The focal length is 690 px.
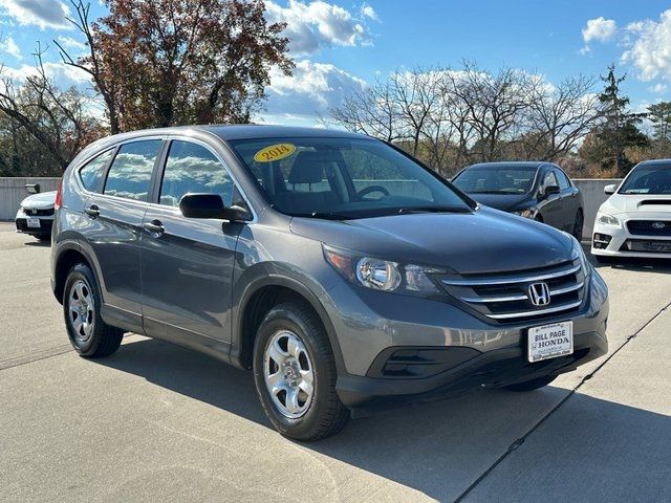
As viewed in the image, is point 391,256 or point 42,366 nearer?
point 391,256

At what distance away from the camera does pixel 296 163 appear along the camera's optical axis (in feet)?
14.5

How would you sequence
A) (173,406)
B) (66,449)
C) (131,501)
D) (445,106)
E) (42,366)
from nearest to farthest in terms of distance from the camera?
(131,501)
(66,449)
(173,406)
(42,366)
(445,106)

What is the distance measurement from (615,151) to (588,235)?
3044cm

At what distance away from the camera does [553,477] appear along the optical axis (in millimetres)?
3387

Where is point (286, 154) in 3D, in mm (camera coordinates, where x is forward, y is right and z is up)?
(4449, -313, 622)

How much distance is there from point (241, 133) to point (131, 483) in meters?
2.30

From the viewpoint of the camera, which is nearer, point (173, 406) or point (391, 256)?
point (391, 256)

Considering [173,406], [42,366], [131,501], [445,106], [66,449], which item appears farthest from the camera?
[445,106]

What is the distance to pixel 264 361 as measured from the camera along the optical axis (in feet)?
12.9

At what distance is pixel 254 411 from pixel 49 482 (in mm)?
1314

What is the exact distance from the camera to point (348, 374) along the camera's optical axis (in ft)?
11.1

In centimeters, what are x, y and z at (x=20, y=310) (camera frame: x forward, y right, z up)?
(744, -338, -64)

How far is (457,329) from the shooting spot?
3.29 m

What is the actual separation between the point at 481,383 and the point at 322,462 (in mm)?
931

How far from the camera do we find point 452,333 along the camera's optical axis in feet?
10.8

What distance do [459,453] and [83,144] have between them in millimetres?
33284

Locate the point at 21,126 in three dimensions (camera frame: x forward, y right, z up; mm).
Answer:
(41219, -18648, 7441)

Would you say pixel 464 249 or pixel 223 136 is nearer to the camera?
pixel 464 249

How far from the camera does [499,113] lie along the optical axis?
2512 cm

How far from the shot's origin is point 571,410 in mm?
4297

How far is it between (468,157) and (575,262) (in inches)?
861

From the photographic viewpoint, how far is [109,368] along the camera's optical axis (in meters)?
5.37
